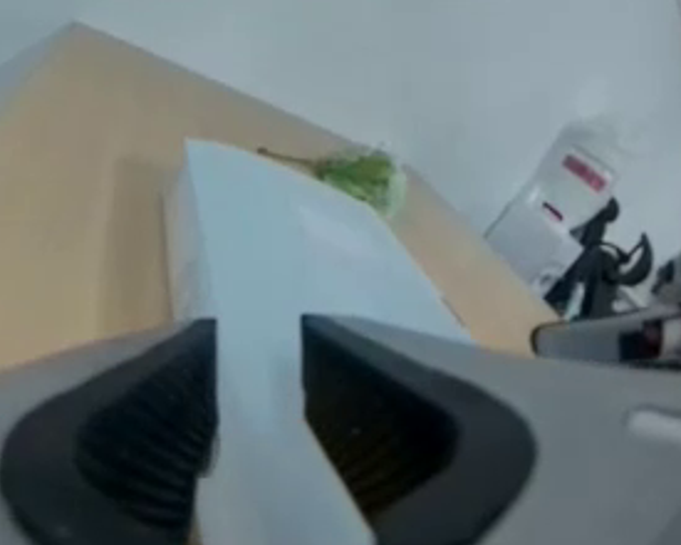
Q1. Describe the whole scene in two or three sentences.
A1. A gripper with two dark, ridged jaws reaches toward a pale, flat-sided object on a light wood-coloured surface. A green leafy item with a dark stem lies just beyond the pale object. On the right, against a plain pale background, there is a white item with red markings beside some black parts.

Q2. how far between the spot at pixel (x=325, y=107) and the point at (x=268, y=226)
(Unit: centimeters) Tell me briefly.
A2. Roughly 66.0 centimeters.

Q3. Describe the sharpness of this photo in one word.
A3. Blurry

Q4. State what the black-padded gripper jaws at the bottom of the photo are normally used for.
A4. They are normally used for grasping and holding objects.

